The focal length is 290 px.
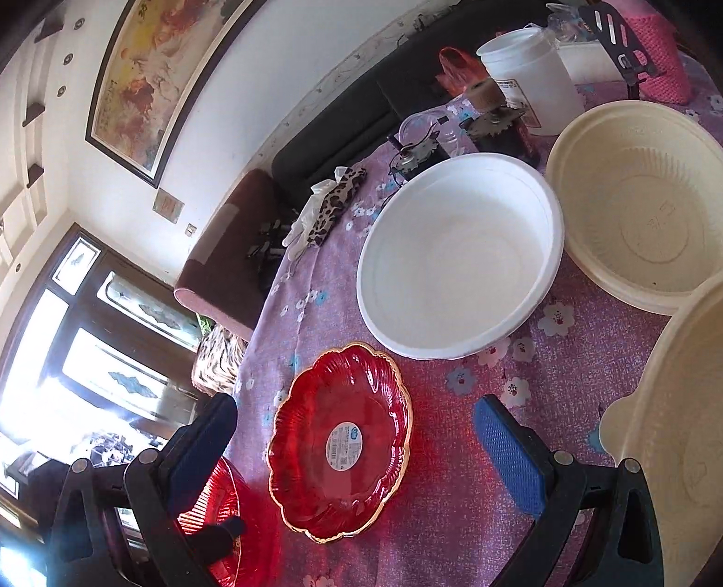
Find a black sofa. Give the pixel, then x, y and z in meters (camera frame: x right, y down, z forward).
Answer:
(360, 113), at (-0.002, -0.863, 1.169)

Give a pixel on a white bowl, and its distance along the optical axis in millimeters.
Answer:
[457, 261], 217 millimeters

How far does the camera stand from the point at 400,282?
216 millimetres

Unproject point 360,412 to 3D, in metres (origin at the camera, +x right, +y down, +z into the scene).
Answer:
(0.000, 0.098, 0.222)

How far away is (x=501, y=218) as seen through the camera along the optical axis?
0.617 ft

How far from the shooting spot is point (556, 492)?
4.7cm

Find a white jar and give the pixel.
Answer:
(532,80)

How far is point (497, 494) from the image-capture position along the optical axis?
0.114 m

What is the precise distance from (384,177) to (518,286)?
0.328 meters

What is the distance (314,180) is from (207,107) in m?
0.922

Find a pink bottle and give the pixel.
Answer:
(657,62)

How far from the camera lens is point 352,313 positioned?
299 mm

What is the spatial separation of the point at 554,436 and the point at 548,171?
0.153 metres

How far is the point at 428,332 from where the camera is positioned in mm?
185

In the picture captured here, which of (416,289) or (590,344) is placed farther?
(416,289)

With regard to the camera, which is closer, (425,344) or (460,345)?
(460,345)

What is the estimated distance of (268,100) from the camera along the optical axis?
1.324m

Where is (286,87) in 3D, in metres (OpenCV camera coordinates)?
(-0.408, -1.172, 1.265)

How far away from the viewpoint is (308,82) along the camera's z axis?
4.057ft

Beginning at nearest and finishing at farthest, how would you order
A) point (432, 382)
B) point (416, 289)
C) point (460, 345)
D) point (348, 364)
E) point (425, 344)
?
point (460, 345) < point (425, 344) < point (432, 382) < point (416, 289) < point (348, 364)

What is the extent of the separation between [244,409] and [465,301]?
1.084 ft

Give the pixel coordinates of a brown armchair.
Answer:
(229, 261)
